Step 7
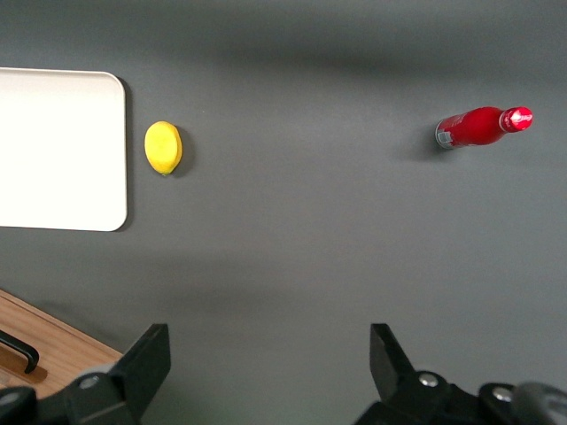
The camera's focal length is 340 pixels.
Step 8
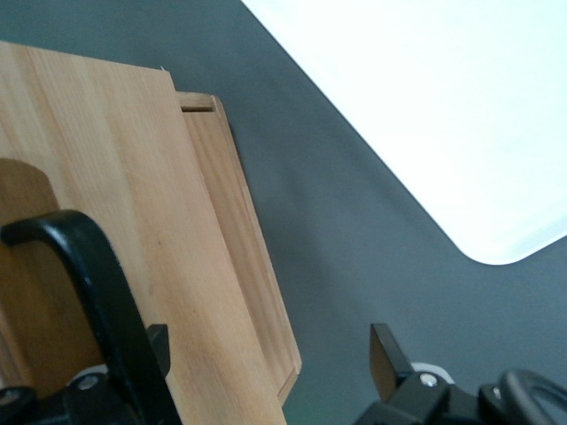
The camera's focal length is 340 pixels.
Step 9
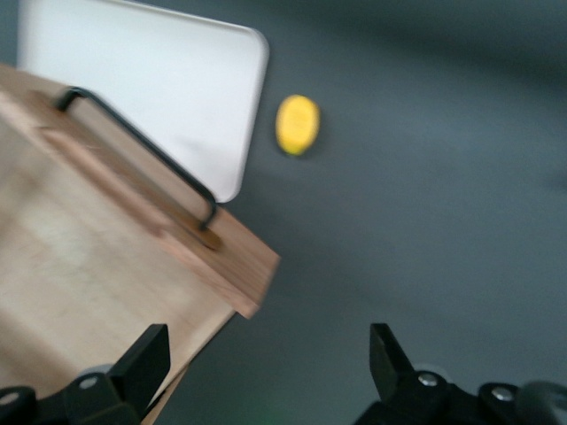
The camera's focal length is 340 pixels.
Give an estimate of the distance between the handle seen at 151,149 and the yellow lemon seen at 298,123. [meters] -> about 0.249 m
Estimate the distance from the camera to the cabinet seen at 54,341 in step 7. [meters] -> about 0.580 m
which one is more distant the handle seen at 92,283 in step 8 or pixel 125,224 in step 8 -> pixel 125,224 in step 8
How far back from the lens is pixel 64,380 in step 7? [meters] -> about 0.522 m
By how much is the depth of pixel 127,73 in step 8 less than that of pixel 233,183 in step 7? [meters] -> 0.414 m
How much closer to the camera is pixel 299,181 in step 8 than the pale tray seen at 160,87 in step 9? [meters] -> 0.172 m
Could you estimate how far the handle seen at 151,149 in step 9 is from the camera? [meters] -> about 0.291 m
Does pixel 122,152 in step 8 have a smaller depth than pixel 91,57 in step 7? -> yes
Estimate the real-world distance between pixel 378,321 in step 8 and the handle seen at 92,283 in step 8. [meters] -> about 0.326 m
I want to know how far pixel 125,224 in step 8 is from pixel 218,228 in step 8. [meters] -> about 0.072 m
